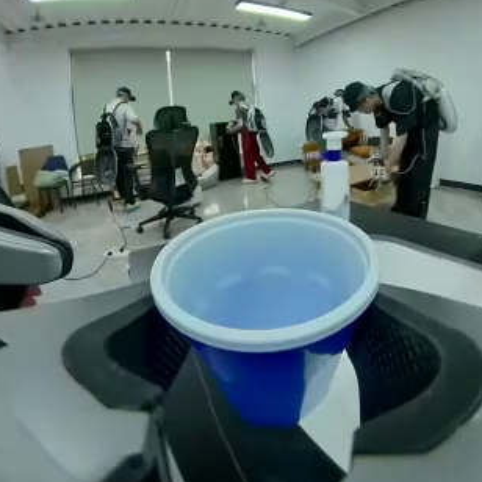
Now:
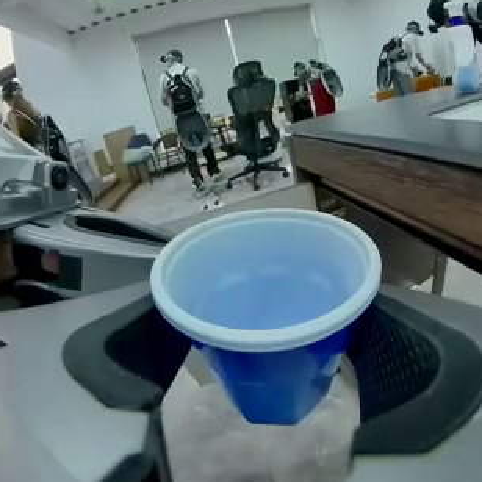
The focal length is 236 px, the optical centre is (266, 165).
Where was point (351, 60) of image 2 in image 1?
[283, 110]
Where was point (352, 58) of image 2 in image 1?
[285, 109]
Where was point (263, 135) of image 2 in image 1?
[179, 182]
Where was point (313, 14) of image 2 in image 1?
[254, 61]
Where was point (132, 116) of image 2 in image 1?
[53, 134]
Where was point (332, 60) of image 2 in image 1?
[265, 108]
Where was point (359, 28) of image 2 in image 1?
[295, 82]
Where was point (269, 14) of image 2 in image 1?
[212, 54]
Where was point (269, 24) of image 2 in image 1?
[210, 63]
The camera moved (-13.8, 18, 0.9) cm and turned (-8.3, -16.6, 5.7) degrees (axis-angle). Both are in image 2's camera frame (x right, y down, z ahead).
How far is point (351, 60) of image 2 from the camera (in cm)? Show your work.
Same point in image 1: (283, 110)
Lens distortion: too large to triangulate
Estimated depth ≈ 467.0 cm
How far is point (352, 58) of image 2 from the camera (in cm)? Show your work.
Same point in image 1: (285, 109)
Lens distortion: too large to triangulate
Estimated depth ≈ 466.9 cm
